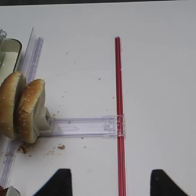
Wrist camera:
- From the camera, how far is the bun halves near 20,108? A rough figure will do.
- 12 in
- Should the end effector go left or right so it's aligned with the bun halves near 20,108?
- Left
